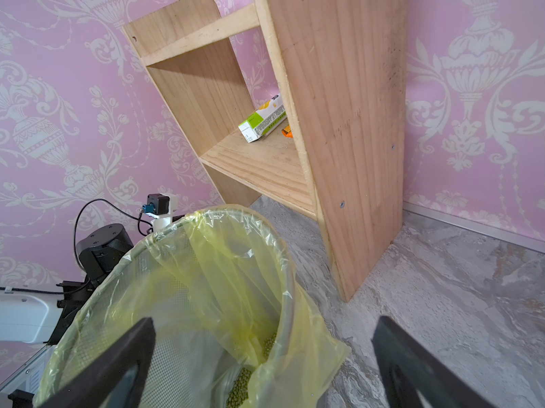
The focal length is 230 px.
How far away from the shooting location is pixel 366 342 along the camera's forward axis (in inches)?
14.86

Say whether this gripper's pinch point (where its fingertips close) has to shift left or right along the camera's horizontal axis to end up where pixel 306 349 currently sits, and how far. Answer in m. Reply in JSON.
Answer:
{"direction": "right", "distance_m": 0.028}

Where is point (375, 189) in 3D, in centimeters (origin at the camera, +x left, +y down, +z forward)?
(-15.7, -2.1, 35.8)

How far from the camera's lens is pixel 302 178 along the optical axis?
365mm

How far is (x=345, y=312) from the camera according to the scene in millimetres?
417

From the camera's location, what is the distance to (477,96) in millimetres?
347

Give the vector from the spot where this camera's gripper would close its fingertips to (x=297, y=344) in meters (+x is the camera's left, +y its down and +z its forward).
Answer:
(-0.021, 0.042, 0.067)

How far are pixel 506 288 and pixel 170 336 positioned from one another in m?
0.501

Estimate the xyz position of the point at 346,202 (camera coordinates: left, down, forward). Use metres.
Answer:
(-0.099, -0.002, 0.313)

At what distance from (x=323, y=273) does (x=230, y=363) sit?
0.231m

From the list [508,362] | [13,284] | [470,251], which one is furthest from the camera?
[13,284]

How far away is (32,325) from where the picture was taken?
0.295 metres

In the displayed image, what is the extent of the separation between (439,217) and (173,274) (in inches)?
20.12

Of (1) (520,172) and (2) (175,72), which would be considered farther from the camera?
(2) (175,72)

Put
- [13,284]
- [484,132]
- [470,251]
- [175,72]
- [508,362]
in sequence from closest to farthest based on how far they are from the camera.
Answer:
[508,362] → [484,132] → [470,251] → [175,72] → [13,284]

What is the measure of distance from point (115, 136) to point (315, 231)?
1.825ft

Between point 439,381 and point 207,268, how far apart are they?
0.291 metres

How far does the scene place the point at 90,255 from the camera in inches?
12.99

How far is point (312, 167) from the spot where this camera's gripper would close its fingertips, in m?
0.178

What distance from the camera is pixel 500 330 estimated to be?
0.340 metres

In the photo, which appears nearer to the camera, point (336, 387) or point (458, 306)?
point (336, 387)

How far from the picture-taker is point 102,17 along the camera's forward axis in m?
0.489

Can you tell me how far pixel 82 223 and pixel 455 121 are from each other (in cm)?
83.2

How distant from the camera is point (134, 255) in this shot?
0.273m

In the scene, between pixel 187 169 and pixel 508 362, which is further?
pixel 187 169

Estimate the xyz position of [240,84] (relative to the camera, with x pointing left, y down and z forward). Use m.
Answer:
(0.081, -0.282, 0.571)

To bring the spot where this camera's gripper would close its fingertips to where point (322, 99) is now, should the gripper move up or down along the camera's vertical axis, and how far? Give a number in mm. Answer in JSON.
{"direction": "up", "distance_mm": 143}
